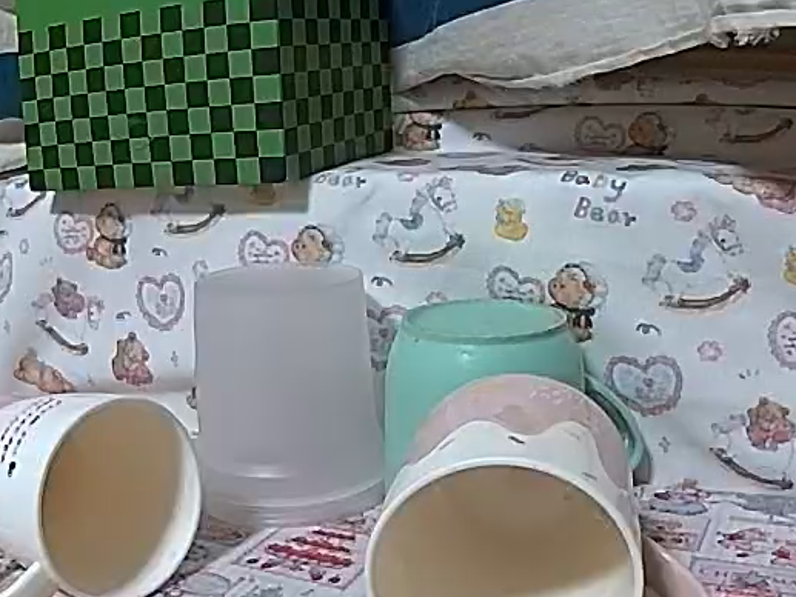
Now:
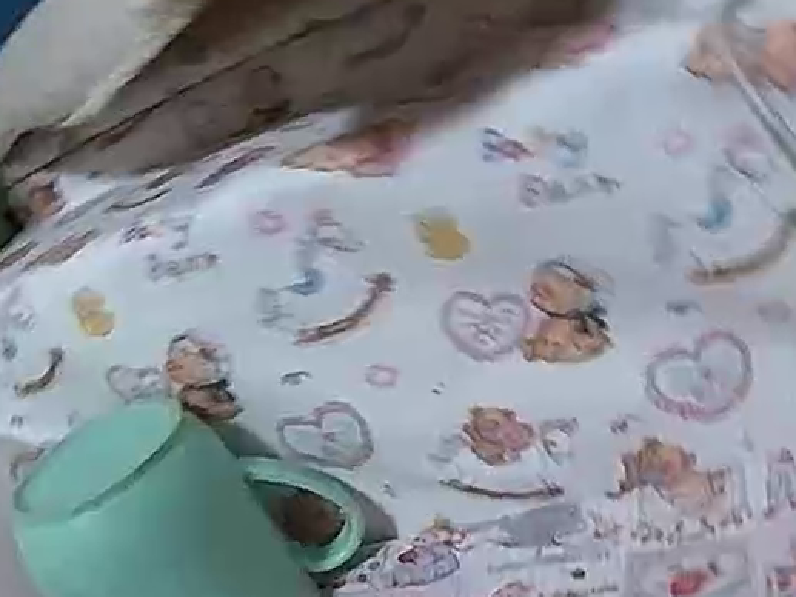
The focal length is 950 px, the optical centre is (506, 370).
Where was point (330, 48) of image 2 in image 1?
[715, 122]
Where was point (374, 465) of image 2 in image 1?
[669, 417]
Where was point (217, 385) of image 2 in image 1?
[584, 312]
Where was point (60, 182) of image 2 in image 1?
[444, 128]
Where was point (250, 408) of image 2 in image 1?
[598, 339]
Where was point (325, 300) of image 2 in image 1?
[696, 281]
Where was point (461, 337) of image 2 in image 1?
[777, 344]
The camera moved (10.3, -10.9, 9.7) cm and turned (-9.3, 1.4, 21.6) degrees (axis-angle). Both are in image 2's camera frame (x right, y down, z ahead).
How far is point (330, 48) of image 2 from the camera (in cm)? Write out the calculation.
Same point in image 1: (715, 122)
Lens distortion: too large to triangulate
Depth by eye ≈ 37.7 cm
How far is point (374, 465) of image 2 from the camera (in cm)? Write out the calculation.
Same point in image 1: (669, 417)
Lens distortion: small
With the camera's turn undone = (669, 417) rotated by (9.3, -1.4, -21.6) degrees = (624, 206)
Shift in y = 206 - 465 = -259 px
Pixels from centre = 206 - 370 = -164 px
Depth = (focal length · move down - pixels from centre · move ahead) / shift = (950 · (-10.9) - (-164) · 9.7) / (-259) = (-10355 - (-1590.8)) / (-259) = -8764.2 / (-259) = 33.8 cm
